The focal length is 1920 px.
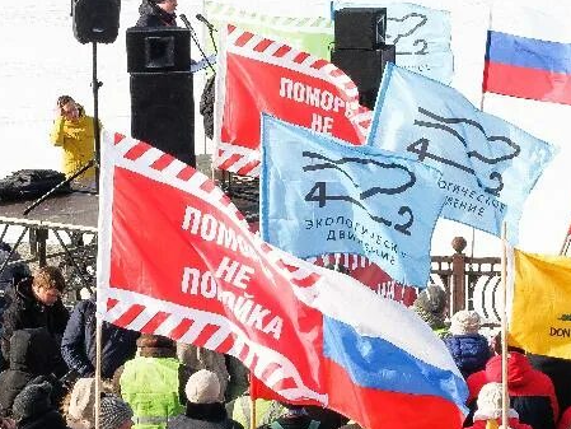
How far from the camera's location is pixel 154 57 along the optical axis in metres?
11.4

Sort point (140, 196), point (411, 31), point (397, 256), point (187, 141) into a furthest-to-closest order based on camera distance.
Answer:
point (411, 31), point (187, 141), point (397, 256), point (140, 196)

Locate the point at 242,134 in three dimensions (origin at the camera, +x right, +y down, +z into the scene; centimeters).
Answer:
(-22, -41, 982)

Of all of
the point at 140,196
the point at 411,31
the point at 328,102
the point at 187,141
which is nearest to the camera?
the point at 140,196

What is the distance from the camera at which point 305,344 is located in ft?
20.2

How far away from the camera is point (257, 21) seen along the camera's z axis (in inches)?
521

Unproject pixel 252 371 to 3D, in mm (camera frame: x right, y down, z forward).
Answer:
(-106, 502, 6159)

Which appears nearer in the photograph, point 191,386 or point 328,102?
point 191,386

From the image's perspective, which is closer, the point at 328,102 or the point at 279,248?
the point at 279,248

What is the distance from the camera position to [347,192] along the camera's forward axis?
7.26m

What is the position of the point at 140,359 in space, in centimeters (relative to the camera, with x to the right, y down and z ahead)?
(-59, 59, 780)

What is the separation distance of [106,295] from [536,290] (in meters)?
1.55

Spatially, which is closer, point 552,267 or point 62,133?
point 552,267

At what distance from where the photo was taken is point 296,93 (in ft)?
31.6

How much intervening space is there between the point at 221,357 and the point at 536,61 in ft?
14.0

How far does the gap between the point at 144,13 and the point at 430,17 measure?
9.68 feet

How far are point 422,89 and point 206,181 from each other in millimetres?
2166

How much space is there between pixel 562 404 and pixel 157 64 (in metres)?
4.09

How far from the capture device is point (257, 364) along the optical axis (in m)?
6.16

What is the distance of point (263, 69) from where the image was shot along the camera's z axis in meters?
9.57

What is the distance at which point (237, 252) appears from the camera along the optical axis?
6206 millimetres

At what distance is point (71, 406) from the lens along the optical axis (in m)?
6.99

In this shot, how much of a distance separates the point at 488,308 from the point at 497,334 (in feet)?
13.2
